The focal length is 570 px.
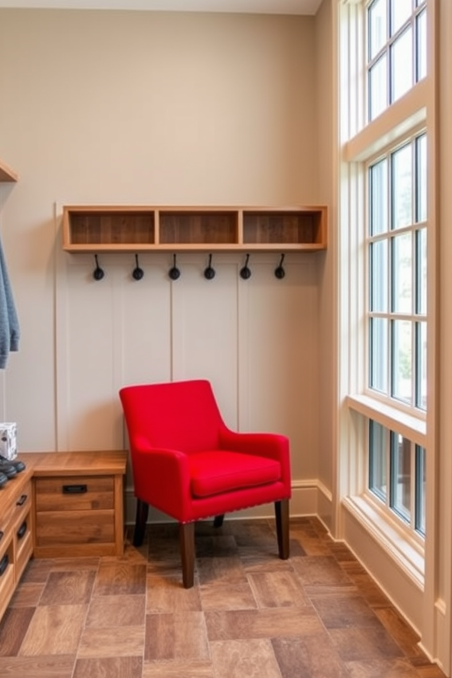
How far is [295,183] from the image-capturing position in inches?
135

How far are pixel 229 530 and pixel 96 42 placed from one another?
2932 mm

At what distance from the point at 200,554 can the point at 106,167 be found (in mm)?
2218

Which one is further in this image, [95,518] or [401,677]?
[95,518]

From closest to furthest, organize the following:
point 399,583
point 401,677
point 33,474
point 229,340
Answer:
point 401,677 < point 399,583 < point 33,474 < point 229,340

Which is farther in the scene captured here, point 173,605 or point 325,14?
point 325,14

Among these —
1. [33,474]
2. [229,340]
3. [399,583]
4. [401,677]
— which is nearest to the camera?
[401,677]

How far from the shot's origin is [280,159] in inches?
134

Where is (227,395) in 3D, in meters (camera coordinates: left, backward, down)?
(-0.01, -3.45, 0.34)

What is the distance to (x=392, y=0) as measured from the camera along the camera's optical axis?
8.65ft

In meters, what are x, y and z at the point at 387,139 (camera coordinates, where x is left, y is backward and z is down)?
(-0.73, -2.55, -0.90)

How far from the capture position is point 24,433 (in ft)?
10.9

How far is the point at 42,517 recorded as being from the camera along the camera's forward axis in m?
2.93

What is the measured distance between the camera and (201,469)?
277cm

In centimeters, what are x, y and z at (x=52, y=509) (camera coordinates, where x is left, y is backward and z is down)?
(89, -294, 87)

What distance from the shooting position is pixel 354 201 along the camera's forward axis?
3015 mm

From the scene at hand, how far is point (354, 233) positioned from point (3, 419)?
2.25 metres

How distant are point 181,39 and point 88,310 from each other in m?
1.69

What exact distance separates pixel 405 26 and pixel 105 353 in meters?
2.27

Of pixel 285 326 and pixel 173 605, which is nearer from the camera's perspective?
pixel 173 605

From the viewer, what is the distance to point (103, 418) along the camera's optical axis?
3359 mm

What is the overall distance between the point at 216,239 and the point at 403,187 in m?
1.16

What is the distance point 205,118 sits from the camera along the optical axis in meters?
3.36
